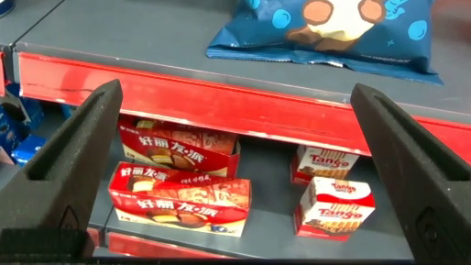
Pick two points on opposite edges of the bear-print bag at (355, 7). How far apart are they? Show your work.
True span ≈ 16.5 cm
Edge pixels: (237, 4), (430, 9)
Apparent span = √((430 - 237)² + (9 - 4)²) = 193 px
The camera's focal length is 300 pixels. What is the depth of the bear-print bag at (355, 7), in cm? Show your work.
Depth = focal length × true span / apparent span = 300 × 16.5 / 193 = 25.6 cm
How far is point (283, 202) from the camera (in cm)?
62.7
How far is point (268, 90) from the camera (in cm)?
26.6
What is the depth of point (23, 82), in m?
0.272
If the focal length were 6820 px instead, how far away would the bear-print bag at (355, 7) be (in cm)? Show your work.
Depth = focal length × true span / apparent span = 6820 × 16.5 / 193 = 583.1 cm
